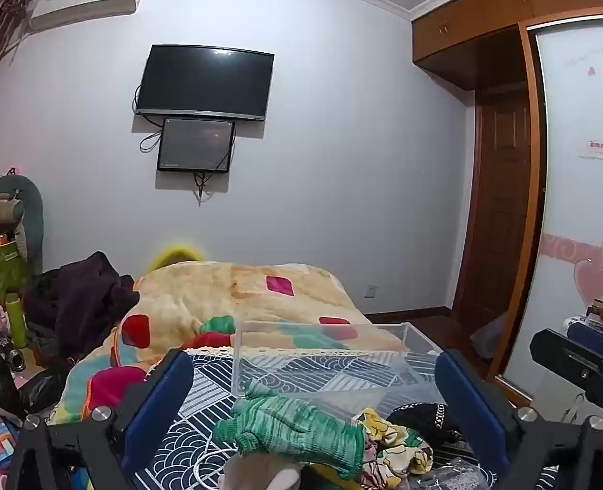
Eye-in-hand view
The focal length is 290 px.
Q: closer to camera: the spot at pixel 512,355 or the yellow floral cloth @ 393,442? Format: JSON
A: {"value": "yellow floral cloth @ 393,442"}
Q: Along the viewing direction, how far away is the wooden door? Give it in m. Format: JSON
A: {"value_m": 1.815}
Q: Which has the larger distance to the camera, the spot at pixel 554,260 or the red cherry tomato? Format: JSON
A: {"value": null}
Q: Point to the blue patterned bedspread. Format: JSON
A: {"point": [201, 418]}
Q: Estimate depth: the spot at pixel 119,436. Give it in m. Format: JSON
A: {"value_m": 0.055}
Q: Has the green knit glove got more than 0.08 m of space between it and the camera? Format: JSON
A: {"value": true}
